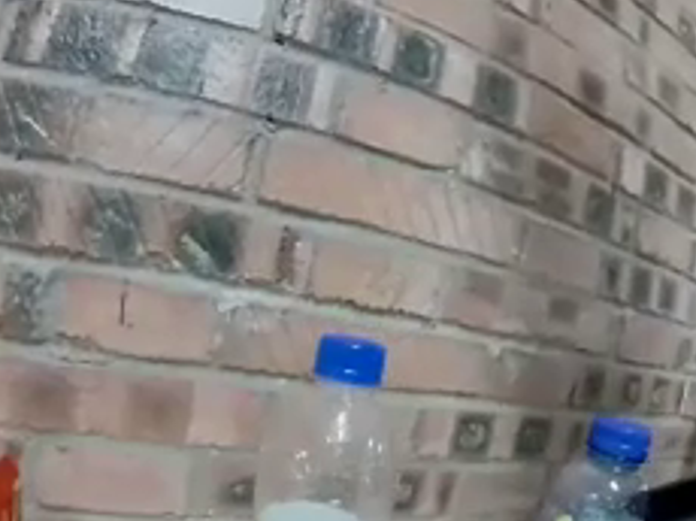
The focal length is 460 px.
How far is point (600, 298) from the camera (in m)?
0.457
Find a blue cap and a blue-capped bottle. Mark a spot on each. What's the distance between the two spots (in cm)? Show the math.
Blue cap: at (346, 358), depth ≈ 19.2 cm
Blue-capped bottle: at (328, 449), depth ≈ 19.2 cm
Gap in the image plane ≈ 4.0 cm
Depth gap = 19.2 - 19.2 = 0.0 cm
Total distance = √(gap in the image plane² + depth gap²) = √(4.0² + 0.0²) = 4.0 cm
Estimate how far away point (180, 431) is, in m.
0.319
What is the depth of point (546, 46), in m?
0.388
